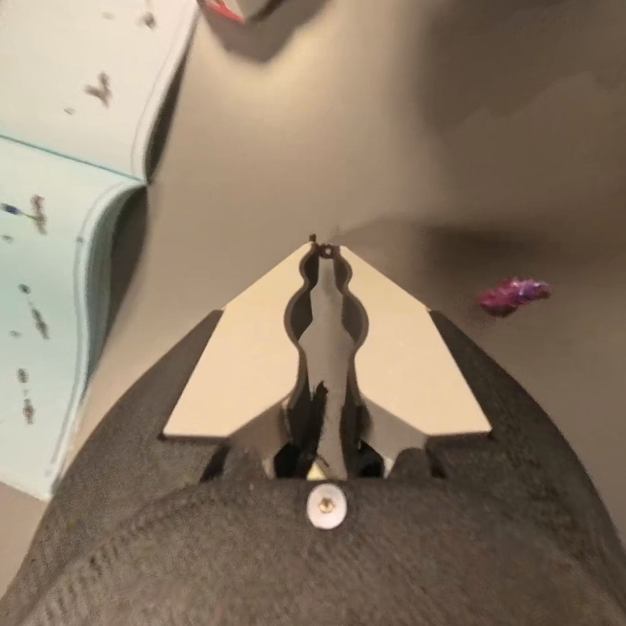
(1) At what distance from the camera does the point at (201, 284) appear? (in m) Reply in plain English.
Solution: From the lens, the point at (201, 284) is about 0.181 meters away.
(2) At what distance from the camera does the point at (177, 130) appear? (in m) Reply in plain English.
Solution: From the lens, the point at (177, 130) is about 0.176 meters away.
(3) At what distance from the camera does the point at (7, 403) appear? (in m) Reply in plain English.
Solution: From the lens, the point at (7, 403) is about 0.211 meters away.
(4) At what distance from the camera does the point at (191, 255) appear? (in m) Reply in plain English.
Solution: From the lens, the point at (191, 255) is about 0.181 meters away.
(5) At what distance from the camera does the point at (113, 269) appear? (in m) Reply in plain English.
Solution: From the lens, the point at (113, 269) is about 0.192 meters away.
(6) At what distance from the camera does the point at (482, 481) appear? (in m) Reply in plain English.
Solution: From the lens, the point at (482, 481) is about 0.059 meters away.
